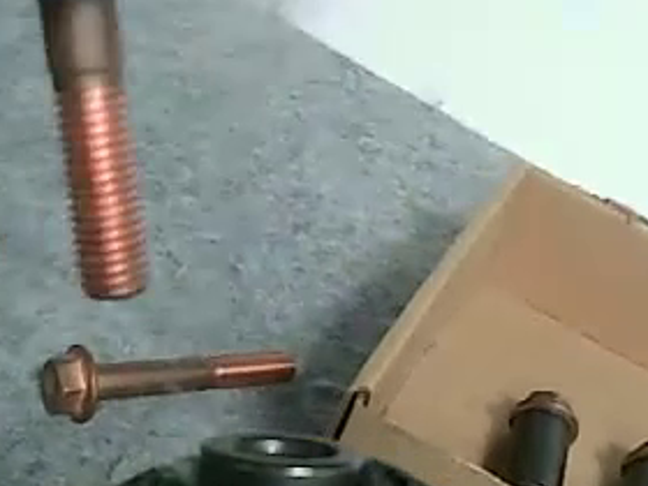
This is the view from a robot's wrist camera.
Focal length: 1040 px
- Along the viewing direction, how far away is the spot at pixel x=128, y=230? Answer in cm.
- approximately 13.4 centimetres
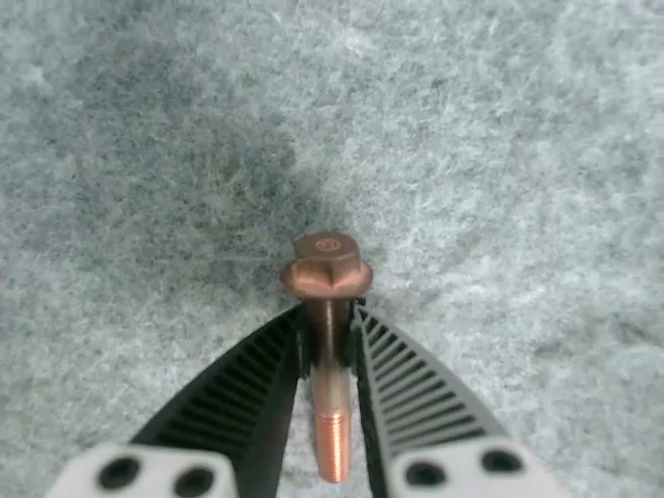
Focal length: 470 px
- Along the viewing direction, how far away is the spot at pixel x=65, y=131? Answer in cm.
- approximately 13.4 centimetres
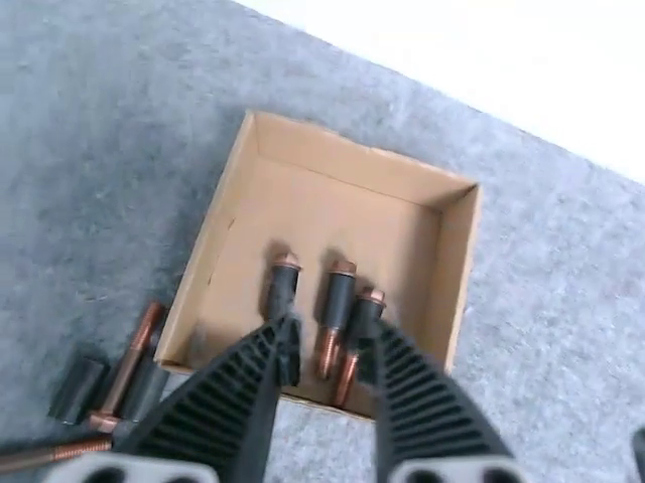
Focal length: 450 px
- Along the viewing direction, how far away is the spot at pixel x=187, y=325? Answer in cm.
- approximately 26.0 centimetres
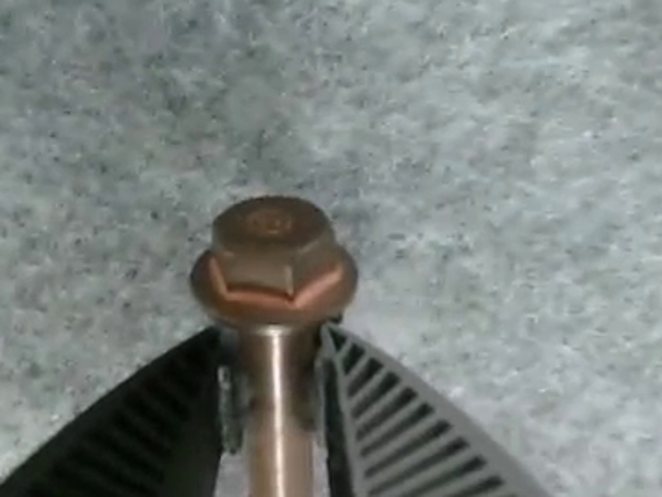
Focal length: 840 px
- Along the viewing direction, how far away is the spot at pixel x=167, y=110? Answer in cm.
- approximately 14.9 centimetres
